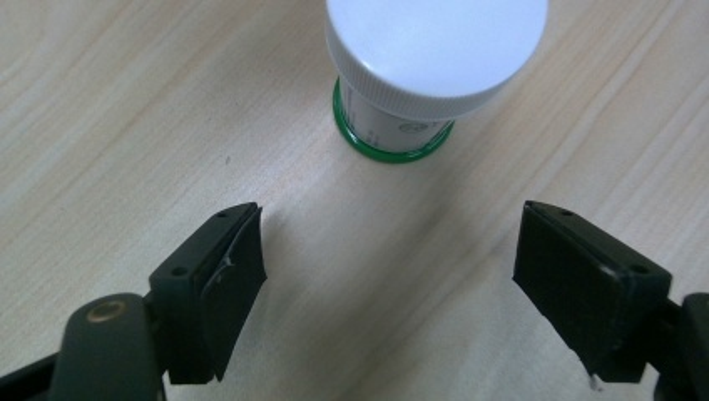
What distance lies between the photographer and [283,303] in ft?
0.359

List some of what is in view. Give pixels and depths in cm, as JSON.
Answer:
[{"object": "jar", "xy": [435, 67], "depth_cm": 6.3}]

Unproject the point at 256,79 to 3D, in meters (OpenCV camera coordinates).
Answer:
(-0.031, -0.039, 0.117)

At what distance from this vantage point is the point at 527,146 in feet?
0.391

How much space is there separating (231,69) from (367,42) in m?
0.069

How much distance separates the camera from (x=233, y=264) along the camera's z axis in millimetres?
75

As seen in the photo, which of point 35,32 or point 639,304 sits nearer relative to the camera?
point 639,304

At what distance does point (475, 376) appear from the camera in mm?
110

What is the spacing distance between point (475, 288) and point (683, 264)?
0.070 metres

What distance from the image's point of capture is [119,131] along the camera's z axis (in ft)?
0.369

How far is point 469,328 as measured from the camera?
0.111 m

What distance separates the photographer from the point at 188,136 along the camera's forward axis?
0.113 m

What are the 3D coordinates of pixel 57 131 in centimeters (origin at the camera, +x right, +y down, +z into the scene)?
(-9.2, -2.1, 11.1)

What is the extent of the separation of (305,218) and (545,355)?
0.086 metres

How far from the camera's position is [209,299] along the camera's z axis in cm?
6.5

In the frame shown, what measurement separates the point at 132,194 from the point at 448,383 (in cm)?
11.2

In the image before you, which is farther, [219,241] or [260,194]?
[260,194]
